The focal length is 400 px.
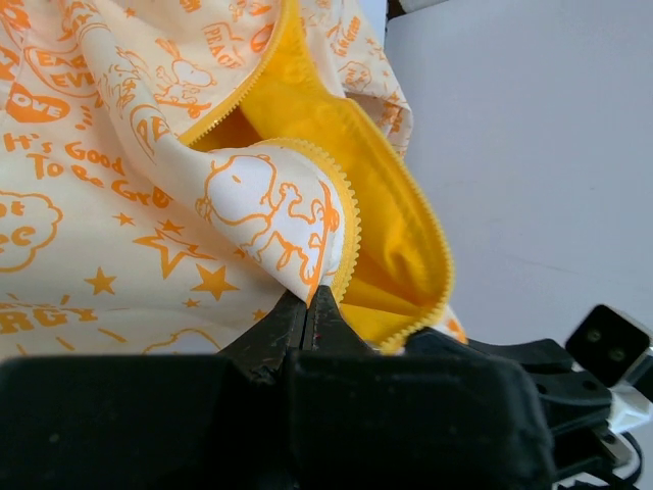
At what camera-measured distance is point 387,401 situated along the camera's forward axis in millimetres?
32

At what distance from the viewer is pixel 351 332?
9.7 cm

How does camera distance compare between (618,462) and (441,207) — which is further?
(441,207)

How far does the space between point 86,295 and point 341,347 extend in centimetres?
11.7

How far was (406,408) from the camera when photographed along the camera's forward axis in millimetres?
31

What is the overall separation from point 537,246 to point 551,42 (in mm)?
326

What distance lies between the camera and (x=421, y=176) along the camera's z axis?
718 mm

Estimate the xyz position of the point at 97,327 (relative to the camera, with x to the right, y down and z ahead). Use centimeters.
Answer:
(-9.1, 3.1, 15.8)

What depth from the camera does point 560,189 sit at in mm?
594

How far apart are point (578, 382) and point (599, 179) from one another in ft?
1.526

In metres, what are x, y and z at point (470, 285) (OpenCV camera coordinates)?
(0.234, 0.059, 0.648)

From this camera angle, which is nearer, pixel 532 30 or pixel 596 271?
pixel 596 271

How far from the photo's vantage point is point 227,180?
131 mm

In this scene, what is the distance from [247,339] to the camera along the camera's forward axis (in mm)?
91

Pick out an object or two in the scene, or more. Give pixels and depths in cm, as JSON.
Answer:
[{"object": "zipper", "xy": [346, 229], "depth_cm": 15.7}]

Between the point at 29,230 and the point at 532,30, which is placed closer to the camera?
the point at 29,230

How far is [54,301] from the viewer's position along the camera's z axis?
154 mm

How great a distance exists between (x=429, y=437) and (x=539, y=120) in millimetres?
709
